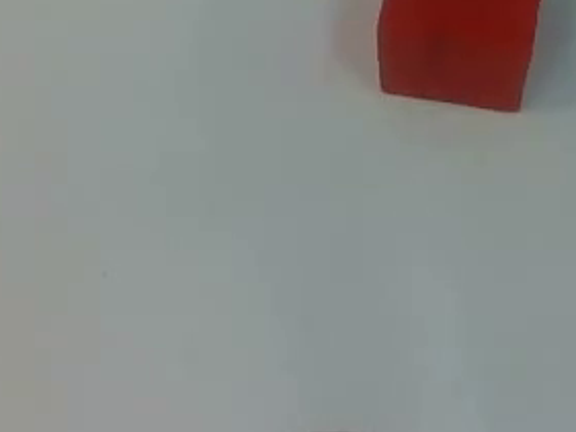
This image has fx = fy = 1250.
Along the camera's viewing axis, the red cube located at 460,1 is 0.382 metres out.
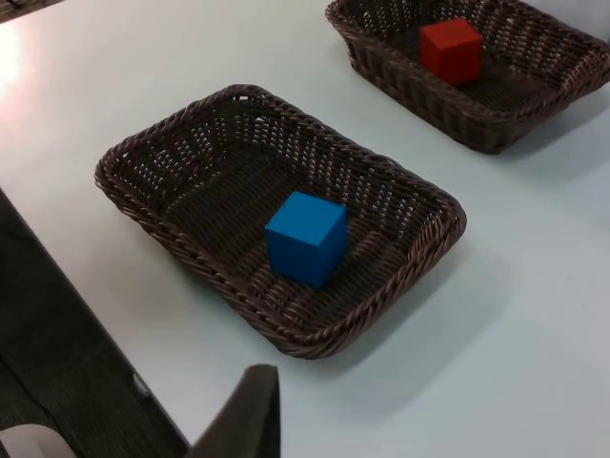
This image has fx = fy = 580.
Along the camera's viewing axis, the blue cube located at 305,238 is 0.443 metres out.
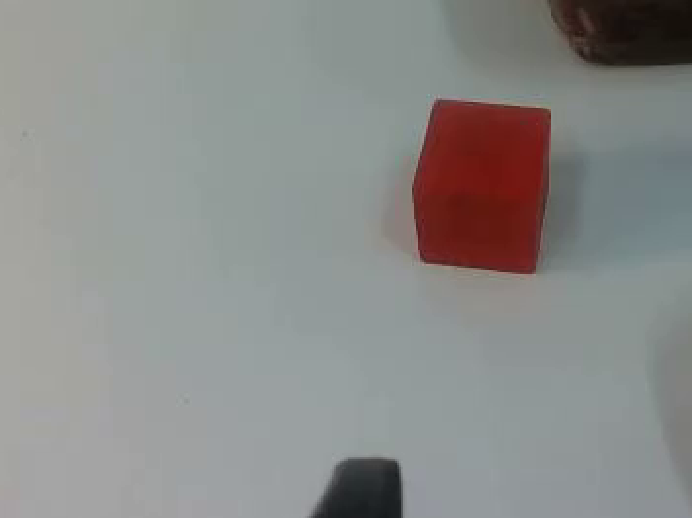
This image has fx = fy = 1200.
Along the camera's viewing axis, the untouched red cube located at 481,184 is 0.453 metres out.
